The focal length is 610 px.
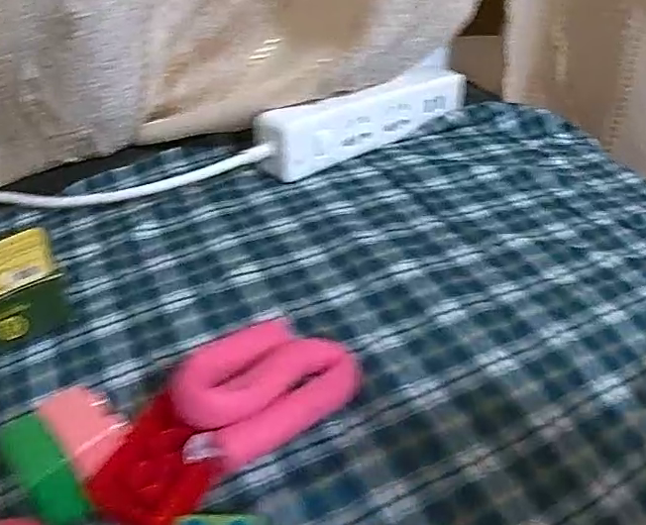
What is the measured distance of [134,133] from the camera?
16.81 inches

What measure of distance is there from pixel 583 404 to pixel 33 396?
0.247m

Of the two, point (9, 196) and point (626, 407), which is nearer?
point (626, 407)

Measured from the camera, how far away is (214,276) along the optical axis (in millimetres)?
324

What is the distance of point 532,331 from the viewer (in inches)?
10.96

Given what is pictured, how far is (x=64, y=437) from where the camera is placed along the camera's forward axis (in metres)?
0.198

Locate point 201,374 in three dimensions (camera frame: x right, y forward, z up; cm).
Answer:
(-4.3, 20.7, -3.8)

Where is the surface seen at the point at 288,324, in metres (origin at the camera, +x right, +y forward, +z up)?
(-0.016, 0.290, -0.029)

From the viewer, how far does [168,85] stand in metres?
0.439

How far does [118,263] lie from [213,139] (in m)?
0.156

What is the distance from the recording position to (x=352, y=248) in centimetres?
34.1

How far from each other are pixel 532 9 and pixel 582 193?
24.4 centimetres

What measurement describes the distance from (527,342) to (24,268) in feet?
0.824

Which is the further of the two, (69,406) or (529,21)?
(529,21)

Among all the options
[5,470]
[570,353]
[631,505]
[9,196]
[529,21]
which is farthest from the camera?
[529,21]

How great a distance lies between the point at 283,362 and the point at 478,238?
0.169 m

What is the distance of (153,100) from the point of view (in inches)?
16.60

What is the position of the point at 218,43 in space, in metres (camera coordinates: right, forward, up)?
(-0.083, 0.449, 0.172)

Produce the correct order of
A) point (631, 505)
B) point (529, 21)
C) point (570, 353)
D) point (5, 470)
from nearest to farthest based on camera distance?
1. point (631, 505)
2. point (5, 470)
3. point (570, 353)
4. point (529, 21)

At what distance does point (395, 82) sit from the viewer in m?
0.454

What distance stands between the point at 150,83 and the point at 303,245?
0.560ft

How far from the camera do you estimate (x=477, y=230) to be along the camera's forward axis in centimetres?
35.7

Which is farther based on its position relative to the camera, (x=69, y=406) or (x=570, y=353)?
(x=570, y=353)
